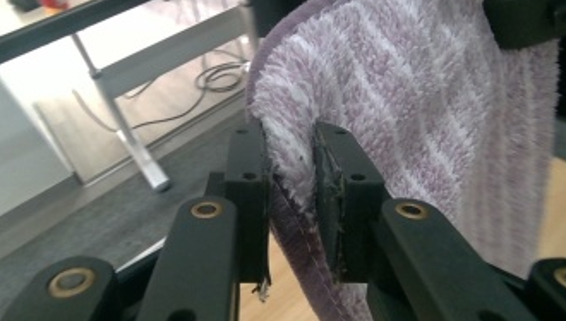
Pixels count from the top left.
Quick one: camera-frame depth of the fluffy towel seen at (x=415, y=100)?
~142 millimetres

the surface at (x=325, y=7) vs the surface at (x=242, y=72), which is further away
the surface at (x=242, y=72)

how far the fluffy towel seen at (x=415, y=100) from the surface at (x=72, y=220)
~1550 millimetres

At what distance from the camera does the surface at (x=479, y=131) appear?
~157 millimetres

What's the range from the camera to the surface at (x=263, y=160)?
~88 millimetres

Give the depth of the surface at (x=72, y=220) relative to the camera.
~1401 millimetres

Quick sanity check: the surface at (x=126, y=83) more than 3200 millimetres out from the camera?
no

